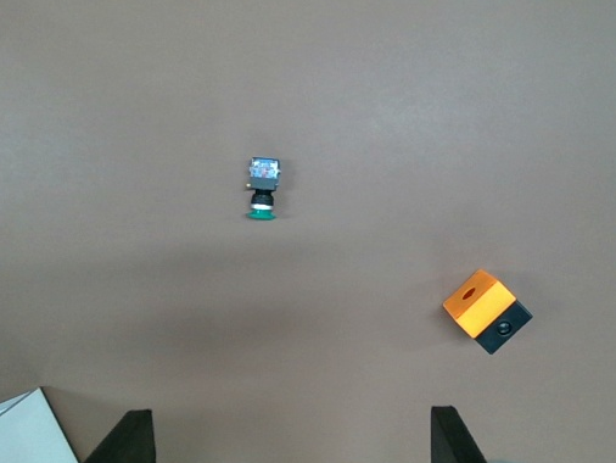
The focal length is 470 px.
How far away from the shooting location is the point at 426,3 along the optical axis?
59.0 centimetres

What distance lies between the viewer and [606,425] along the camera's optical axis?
652 millimetres

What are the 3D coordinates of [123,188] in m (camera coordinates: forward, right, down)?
(0.645, -0.249, -0.058)

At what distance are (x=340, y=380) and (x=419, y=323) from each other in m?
0.14

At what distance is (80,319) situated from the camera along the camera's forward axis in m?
0.67

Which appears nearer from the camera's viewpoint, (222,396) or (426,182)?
(426,182)

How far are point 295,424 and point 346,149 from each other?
1.311 feet

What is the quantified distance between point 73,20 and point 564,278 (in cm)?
73.2

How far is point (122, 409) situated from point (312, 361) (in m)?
0.29

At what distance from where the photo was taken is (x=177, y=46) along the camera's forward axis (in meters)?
0.62

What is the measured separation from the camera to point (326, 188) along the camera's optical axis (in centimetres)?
62.9

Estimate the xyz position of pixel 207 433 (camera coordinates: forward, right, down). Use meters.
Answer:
(0.689, -0.148, 0.297)

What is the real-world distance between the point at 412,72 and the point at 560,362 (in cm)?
44.9

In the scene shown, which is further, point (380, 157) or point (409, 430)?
point (409, 430)

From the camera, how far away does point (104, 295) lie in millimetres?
667

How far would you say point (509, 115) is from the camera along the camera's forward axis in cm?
60.2

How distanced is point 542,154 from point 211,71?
44.4 centimetres

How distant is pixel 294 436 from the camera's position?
0.68m

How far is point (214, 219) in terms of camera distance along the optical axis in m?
0.64

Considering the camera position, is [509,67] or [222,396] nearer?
[509,67]

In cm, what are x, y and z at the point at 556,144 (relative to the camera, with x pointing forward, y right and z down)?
(60.3, 32.5, -11.4)
